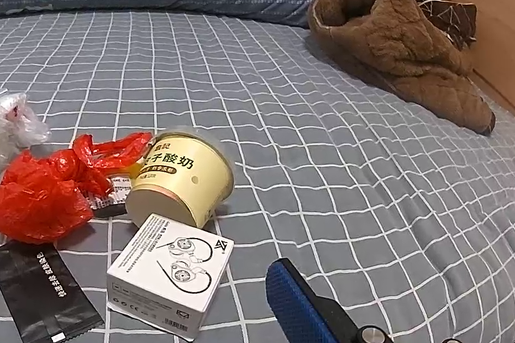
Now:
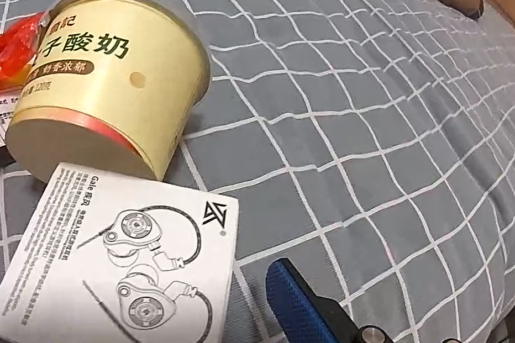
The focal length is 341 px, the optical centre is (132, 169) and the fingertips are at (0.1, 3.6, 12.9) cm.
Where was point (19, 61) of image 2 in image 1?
[132, 159]
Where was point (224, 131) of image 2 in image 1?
[241, 216]
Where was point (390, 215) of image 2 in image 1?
[344, 278]
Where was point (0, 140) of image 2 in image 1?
[115, 200]
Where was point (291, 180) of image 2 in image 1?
[274, 247]
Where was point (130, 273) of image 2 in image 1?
[178, 260]
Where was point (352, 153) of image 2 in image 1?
[325, 238]
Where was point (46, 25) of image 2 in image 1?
[153, 144]
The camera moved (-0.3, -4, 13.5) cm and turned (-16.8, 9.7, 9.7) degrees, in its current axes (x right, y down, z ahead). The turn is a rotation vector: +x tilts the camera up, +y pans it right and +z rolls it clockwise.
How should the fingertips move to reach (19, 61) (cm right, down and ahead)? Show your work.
In image 1: (132, 159)
Lens distortion: too large to triangulate
Estimated depth ≈ 16.5 cm
Right of the camera ≈ -5.9 cm
Down from the camera ≈ -5.7 cm
Offset = (right, down, depth) - fingertips = (-5.9, -5.7, 16.5) - (0.1, 3.6, 12.9) = (-6.0, -9.3, 3.6) cm
Between the fingers? no
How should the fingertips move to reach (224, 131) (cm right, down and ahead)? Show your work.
In image 1: (241, 216)
Lens distortion: too large to triangulate
Estimated depth ≈ 18.1 cm
Right of the camera = (x - centre x) × depth / focal length = (224 - 132) × 18.1 / 341 = 4.9 cm
Down from the camera = (y - centre y) × depth / focal length = (131 - 169) × 18.1 / 341 = -2.0 cm
Offset = (right, down, depth) - fingertips = (4.9, -2.0, 18.1) - (0.1, 3.6, 12.9) = (4.8, -5.6, 5.2) cm
Between the fingers? no
